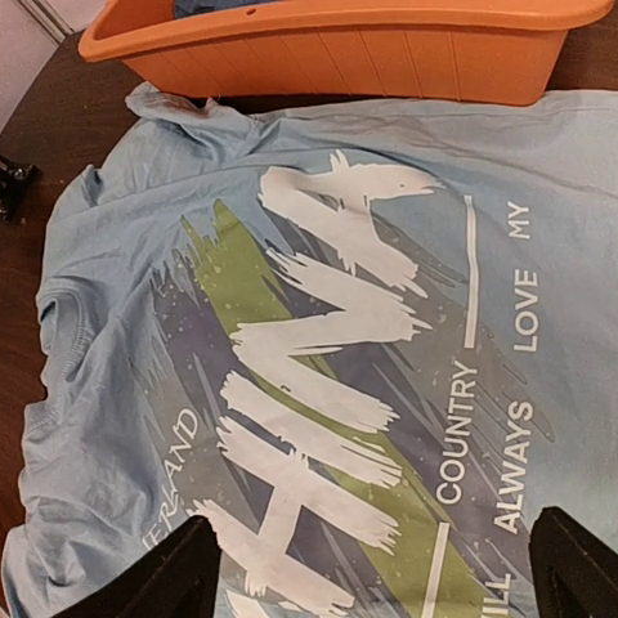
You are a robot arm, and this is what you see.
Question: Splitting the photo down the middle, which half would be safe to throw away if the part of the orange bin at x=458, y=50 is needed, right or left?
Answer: Left

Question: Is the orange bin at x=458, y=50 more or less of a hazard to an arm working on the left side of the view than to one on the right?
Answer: Less

